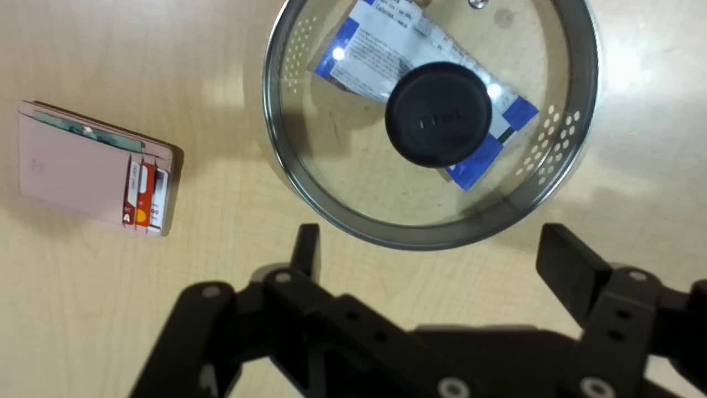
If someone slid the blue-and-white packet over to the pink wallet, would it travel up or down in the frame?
Down
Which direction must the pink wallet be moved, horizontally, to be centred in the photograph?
Right
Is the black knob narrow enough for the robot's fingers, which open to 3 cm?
No
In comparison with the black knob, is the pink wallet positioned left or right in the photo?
Left
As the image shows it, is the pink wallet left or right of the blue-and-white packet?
Left
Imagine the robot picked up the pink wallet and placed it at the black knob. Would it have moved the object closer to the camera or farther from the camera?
Closer
